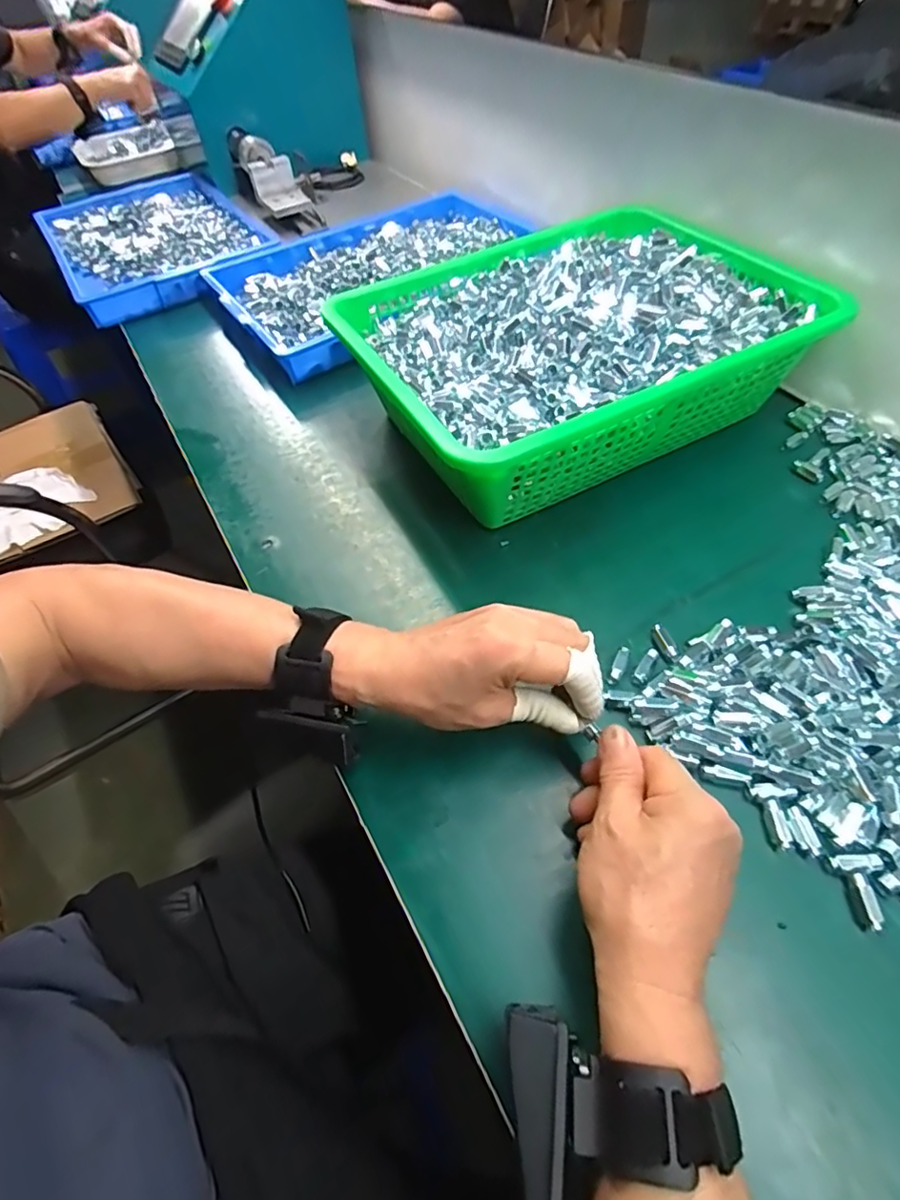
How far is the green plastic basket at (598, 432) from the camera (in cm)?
56.9
